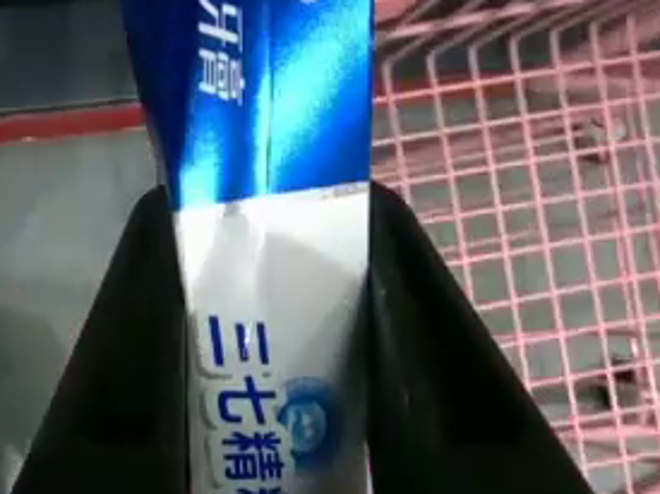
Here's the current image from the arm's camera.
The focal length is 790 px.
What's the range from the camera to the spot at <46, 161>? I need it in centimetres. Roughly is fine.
91cm
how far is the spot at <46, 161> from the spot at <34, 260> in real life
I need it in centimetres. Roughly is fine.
12cm
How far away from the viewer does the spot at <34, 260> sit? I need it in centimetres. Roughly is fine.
92cm
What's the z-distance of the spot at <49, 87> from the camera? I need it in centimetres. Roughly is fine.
85cm
